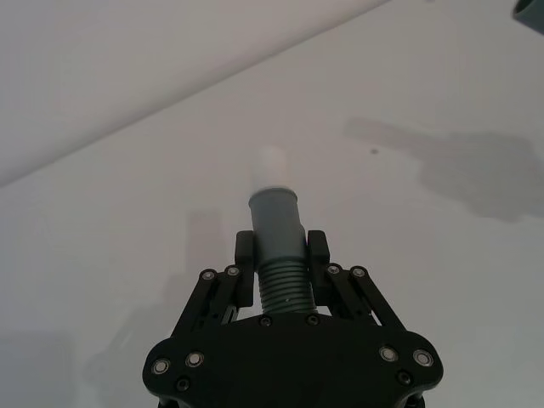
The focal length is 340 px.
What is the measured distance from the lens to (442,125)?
328 mm

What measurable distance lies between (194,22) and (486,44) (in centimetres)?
35.6

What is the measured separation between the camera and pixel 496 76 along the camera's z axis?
37.6cm

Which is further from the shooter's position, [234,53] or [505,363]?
[234,53]

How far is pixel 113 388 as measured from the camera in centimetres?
19.2

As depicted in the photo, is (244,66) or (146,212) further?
(244,66)

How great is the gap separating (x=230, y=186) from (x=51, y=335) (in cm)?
15.5

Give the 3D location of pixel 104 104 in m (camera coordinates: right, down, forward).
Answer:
(-0.154, -0.093, 0.305)

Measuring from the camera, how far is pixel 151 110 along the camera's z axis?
32.6 centimetres

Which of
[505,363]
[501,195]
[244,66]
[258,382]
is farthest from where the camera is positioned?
[244,66]

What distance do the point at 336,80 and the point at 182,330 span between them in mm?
313

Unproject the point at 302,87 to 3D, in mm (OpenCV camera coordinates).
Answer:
(32, -124, 349)

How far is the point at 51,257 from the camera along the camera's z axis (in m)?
0.23

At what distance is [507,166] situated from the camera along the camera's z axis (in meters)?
0.30

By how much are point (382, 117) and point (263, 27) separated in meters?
0.16

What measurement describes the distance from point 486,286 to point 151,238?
0.800ft

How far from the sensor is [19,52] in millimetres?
240

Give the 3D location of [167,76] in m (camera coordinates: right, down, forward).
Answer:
(-0.101, -0.127, 0.327)

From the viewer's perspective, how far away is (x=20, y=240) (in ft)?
0.78

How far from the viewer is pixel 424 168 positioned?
0.971 feet

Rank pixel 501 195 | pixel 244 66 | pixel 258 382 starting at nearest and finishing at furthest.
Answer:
pixel 258 382
pixel 501 195
pixel 244 66

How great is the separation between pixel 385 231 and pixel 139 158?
0.21 metres

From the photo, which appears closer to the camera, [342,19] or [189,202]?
[189,202]
